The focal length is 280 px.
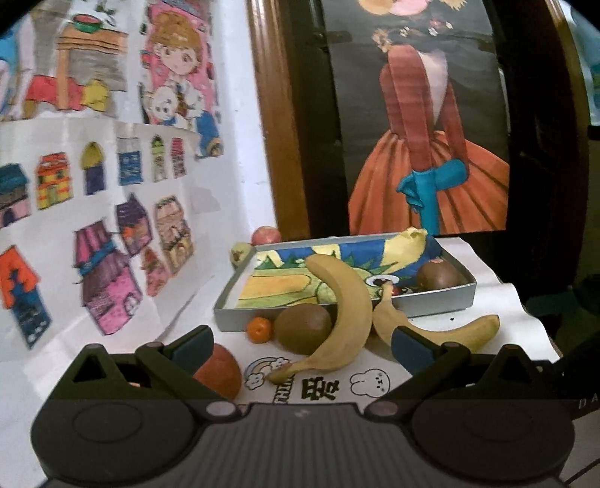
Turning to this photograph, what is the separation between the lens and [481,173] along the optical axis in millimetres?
739

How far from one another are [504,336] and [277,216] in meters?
0.53

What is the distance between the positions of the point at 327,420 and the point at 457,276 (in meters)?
0.35

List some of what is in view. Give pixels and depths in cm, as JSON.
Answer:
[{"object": "small orange", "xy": [259, 330], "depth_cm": 31.9}, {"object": "grey tray", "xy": [431, 304], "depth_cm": 31.6}, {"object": "red apple", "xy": [219, 370], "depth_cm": 22.2}, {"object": "kiwi", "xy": [303, 329], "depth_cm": 28.8}]

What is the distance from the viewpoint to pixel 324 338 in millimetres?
282

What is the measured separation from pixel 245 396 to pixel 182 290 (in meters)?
0.18

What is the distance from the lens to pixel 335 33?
62.5cm

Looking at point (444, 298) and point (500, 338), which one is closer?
point (500, 338)

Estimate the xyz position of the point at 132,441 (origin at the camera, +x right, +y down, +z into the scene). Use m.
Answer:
(-0.034, 0.036, 0.039)

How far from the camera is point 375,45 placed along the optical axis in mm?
628

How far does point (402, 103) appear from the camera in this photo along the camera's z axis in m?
0.69

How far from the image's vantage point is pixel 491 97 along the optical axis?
635 millimetres

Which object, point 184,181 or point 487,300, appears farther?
point 184,181

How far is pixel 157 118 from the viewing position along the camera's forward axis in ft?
1.02

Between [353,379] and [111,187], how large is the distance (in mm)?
317

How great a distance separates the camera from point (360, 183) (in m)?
0.81

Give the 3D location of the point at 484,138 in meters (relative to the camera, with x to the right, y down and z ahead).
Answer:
(0.591, -0.397, 0.693)
